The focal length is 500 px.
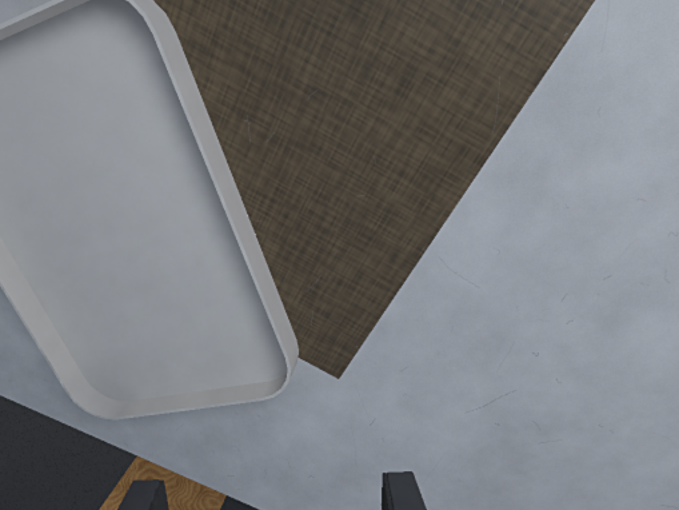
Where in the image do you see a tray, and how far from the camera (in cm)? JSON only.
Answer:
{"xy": [104, 204], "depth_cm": 37.6}

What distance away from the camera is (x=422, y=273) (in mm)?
356

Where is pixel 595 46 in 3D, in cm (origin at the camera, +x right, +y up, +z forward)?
(14.1, 11.5, 28.2)

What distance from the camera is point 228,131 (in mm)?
339

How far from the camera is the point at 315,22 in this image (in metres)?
0.30

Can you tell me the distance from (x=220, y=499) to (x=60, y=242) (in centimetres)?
137.5

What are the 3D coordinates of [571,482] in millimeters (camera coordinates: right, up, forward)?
(189, -186, 408)

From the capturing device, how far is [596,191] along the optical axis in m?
0.31

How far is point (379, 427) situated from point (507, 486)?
11.9cm

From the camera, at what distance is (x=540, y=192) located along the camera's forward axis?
0.32m

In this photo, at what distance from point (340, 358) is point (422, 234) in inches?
4.87

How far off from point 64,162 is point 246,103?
0.15m

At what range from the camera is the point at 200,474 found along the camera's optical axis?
1.598 ft

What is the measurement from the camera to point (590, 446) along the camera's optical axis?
0.39 metres

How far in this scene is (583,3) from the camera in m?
0.27

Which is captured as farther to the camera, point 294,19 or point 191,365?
point 191,365
